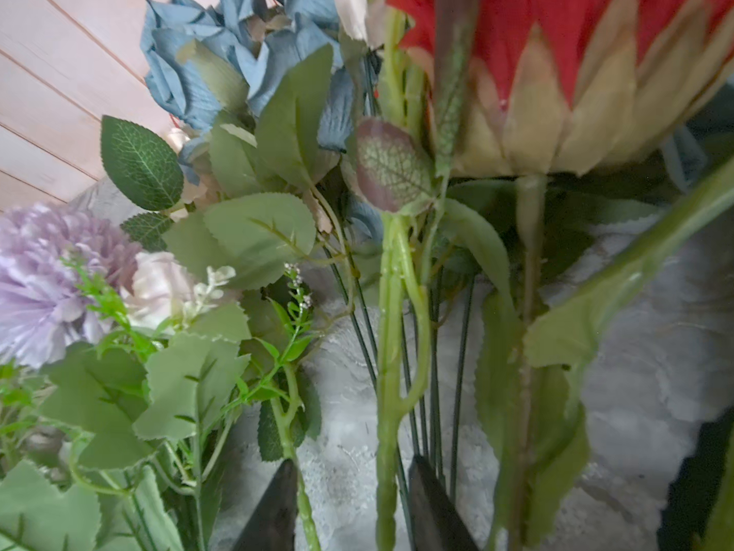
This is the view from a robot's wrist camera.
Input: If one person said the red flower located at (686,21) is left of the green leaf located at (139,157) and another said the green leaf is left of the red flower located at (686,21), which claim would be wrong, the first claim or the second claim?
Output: the first claim
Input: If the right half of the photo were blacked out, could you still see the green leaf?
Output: yes
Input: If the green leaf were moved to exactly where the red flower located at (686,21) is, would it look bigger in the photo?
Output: yes
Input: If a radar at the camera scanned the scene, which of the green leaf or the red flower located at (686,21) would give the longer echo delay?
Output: the green leaf
